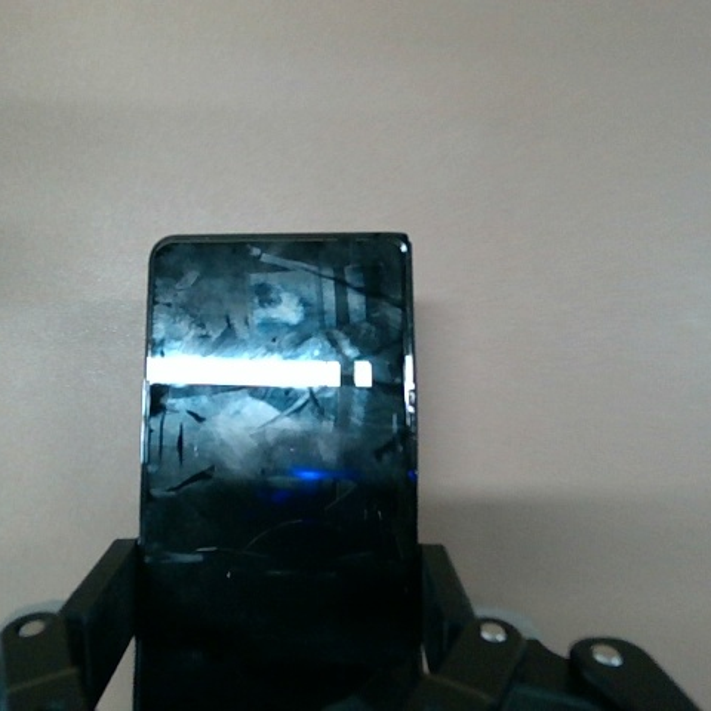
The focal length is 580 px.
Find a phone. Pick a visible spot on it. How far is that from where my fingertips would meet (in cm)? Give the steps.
Where the fingertips would meet: pixel (284, 566), depth ≈ 16.4 cm
Phone: pixel (280, 588), depth ≈ 14.7 cm
Ahead = object depth - fingertip depth = 14.7 - 16.4 = -1.7 cm
Right of the fingertips ≈ 0.0 cm
Down from the fingertips ≈ 0.0 cm
Straight-line distance = sqrt(ahead^2 + right^2 + down^2) = sqrt((-1.7)^2 + 0.0^2 + 0.0^2) = 1.7 cm
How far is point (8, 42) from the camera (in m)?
0.217
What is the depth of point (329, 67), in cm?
21.8
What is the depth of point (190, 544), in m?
0.149
